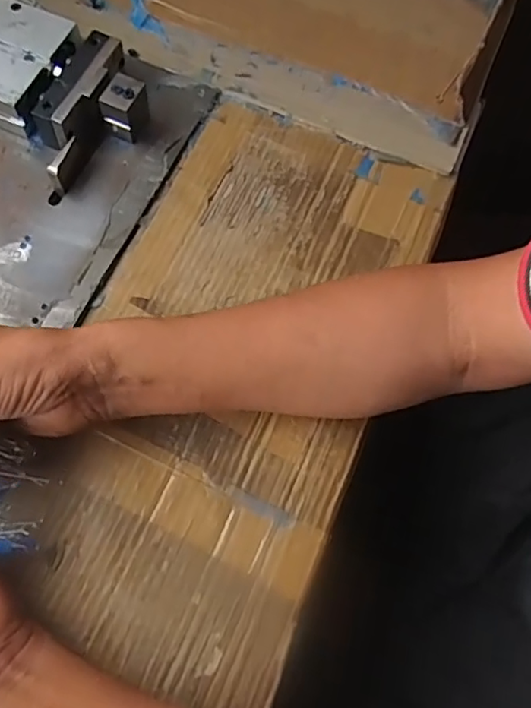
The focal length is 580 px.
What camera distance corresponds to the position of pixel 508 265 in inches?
14.25

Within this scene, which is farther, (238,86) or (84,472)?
(238,86)

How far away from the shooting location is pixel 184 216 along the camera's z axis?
44.7cm

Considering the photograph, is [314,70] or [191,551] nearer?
[191,551]

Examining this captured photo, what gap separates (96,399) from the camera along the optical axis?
33.2 cm

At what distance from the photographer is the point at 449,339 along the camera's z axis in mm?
361

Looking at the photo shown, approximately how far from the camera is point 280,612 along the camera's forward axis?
0.370 meters

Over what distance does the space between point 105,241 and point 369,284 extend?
0.198m

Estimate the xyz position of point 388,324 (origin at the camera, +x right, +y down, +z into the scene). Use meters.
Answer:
(0.068, -0.021, 0.355)

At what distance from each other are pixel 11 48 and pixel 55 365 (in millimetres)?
293

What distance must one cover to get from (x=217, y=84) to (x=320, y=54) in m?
0.098

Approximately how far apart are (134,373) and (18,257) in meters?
0.160

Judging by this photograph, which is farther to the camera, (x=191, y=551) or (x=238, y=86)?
(x=238, y=86)

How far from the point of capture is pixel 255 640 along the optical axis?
0.365 meters

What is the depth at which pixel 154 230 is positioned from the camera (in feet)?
1.437

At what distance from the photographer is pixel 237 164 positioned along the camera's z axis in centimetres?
47.0

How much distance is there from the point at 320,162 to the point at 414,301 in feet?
0.570

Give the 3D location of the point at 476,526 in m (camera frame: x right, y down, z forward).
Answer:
(0.166, 0.135, 0.516)

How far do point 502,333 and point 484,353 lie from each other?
16 millimetres

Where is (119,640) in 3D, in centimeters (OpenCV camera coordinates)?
(-9.2, 16.9, 35.6)

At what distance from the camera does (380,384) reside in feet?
1.197
